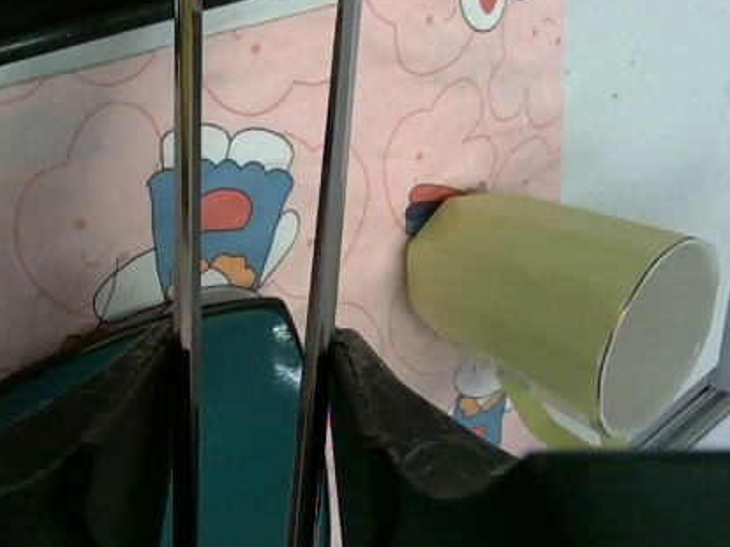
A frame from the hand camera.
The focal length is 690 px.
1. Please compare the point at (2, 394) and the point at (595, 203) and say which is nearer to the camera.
Going with the point at (2, 394).
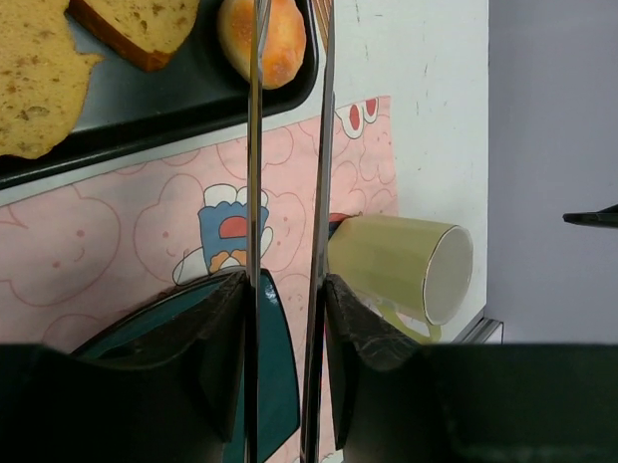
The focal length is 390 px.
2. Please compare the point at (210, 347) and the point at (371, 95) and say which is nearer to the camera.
Going with the point at (210, 347).
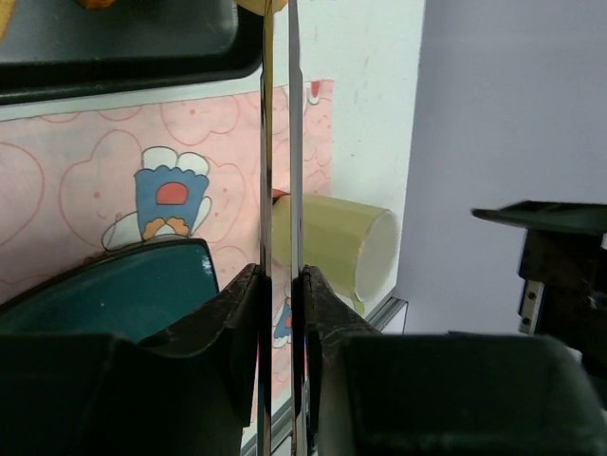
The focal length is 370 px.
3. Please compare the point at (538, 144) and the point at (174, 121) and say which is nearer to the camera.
Going with the point at (174, 121).
